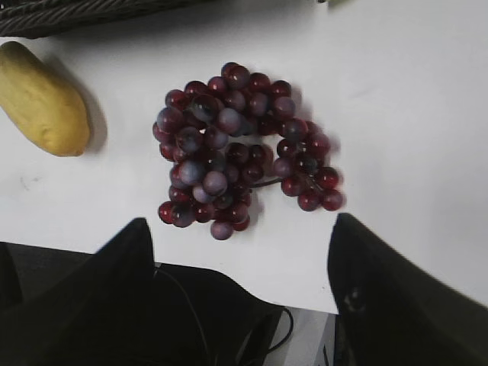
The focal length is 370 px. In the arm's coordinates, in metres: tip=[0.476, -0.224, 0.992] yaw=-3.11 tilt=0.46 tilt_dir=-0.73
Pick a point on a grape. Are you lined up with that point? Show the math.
Grape: at (216, 181)
Where the gripper would land: (315, 175)
Offset right in the image ≈ -0.063 m
Offset up in the image ≈ 0.000 m
Image right, in the arm's axes = (cos(yaw), sin(yaw)) = (cos(-3.11), sin(-3.11)) = (-1.000, -0.032)
Image up, in the arm's axes = (-sin(yaw), cos(yaw)) = (0.032, -1.000)
Move = offset right × image right + offset up × image up = -0.063 × (-1.000, -0.032) + 0.000 × (0.032, -1.000) = (0.063, 0.002) m
New position = tip + move = (0.476, -0.224) + (0.063, 0.002) = (0.539, -0.222) m
Distance to move = √(0.063² + 0.002²) = 0.063 m
Lined up (within 0.02 m)? 0.063 ≥ 0.02, so no
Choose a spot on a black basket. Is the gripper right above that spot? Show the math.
Black basket: at (24, 18)
Where the gripper would land: (315, 175)
Offset right in the image ≈ -0.187 m
Offset up in the image ≈ 0.111 m
Image right, in the arm's axes = (cos(yaw), sin(yaw)) = (cos(-3.11), sin(-3.11)) = (-1.000, -0.032)
Image up, in the arm's axes = (-sin(yaw), cos(yaw)) = (0.032, -1.000)
Move = offset right × image right + offset up × image up = -0.187 × (-1.000, -0.032) + 0.111 × (0.032, -1.000) = (0.191, -0.105) m
New position = tip + move = (0.476, -0.224) + (0.191, -0.105) = (0.667, -0.329) m
Distance to move = √(0.191² + (-0.105)²) = 0.218 m
Lined up (within 0.02 m)? 0.218 ≥ 0.02, so no
